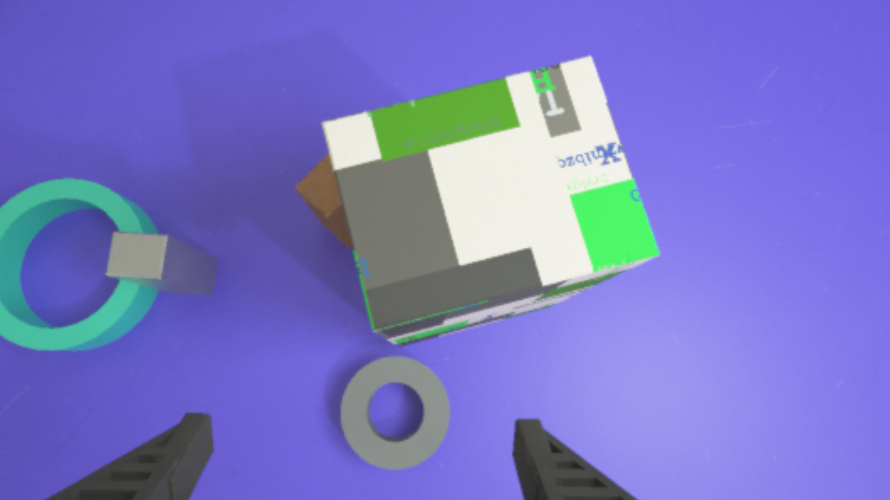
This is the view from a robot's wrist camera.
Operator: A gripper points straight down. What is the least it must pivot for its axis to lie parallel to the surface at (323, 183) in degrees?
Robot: ~90 degrees
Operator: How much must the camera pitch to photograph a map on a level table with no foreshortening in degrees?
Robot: ~11 degrees
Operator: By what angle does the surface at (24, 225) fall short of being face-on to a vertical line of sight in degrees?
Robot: ~89 degrees
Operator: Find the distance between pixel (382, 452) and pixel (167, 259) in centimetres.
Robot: ~15.2 cm
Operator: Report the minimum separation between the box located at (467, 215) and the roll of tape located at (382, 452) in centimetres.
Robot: ~0.6 cm
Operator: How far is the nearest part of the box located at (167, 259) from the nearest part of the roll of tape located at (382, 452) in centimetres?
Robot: ~10.0 cm
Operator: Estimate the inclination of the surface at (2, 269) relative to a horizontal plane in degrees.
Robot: ~90 degrees
